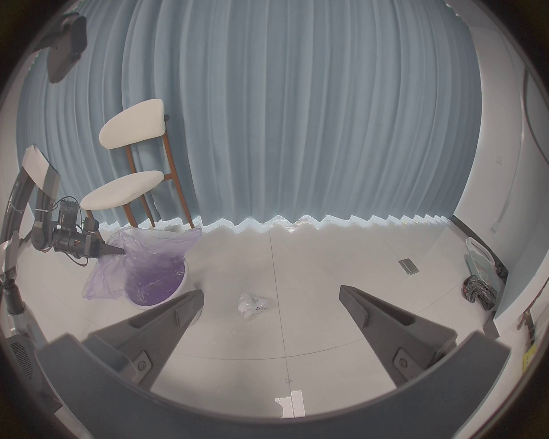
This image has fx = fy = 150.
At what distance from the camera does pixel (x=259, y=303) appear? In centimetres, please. about 50.7 centimetres
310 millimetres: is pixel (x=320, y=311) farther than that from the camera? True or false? true
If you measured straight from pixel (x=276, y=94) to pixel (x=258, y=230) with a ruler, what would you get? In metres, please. about 0.788 metres
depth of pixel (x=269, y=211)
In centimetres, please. about 95.5 centimetres
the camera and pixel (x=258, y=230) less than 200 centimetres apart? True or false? true
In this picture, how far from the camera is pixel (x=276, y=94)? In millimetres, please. about 600 millimetres
